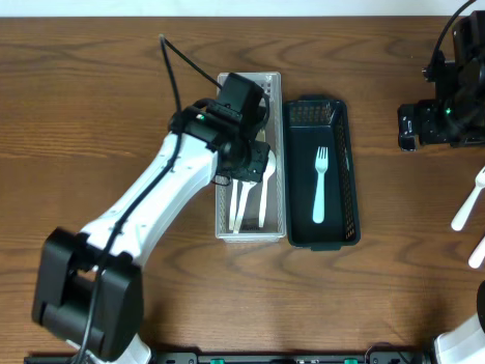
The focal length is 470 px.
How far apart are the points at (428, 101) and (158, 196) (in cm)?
41.1
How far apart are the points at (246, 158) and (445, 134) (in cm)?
28.4
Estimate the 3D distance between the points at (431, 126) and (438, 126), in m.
0.01
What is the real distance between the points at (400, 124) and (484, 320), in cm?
29.8
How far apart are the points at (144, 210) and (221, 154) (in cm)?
13.7
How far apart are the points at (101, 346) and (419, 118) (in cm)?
50.1
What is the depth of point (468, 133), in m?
0.63
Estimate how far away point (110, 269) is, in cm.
42.7
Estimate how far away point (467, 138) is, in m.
0.66
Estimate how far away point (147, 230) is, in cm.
46.8
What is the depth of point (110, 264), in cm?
42.9
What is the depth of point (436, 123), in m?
0.66
